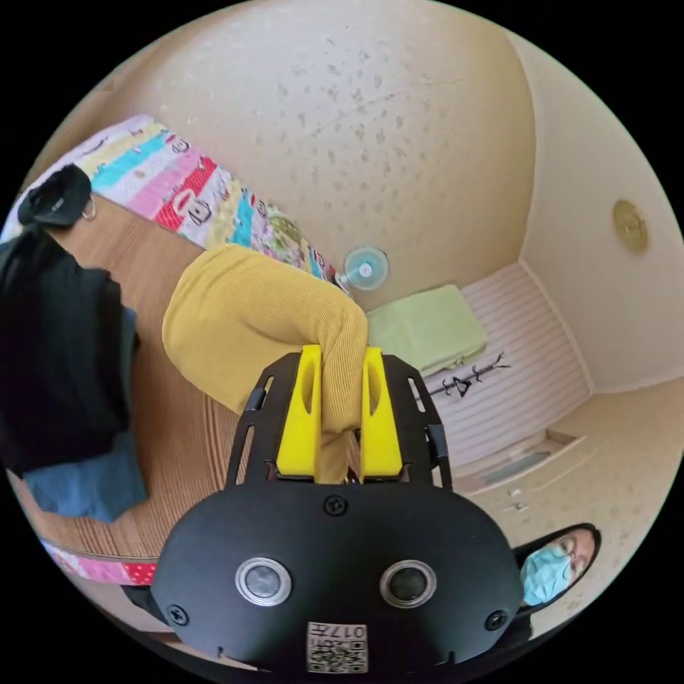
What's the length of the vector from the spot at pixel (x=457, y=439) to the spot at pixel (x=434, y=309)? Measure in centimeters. Going straight from the spot at pixel (x=457, y=439) to the spot at pixel (x=434, y=309) covers 188.7 cm.
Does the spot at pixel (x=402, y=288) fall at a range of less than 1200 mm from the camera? no
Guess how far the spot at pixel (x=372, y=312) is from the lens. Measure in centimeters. From the viewpoint of this photo, the spot at pixel (x=372, y=312) is 293.5 cm away.
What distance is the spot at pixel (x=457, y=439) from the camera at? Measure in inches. Along the camera's viewing axis, the spot at pixel (x=457, y=439) is 97.2 in out.
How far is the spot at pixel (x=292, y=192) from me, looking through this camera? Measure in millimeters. Measured from the camera, the spot at pixel (x=292, y=192) is 1208 mm away.
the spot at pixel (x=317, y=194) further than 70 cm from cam yes
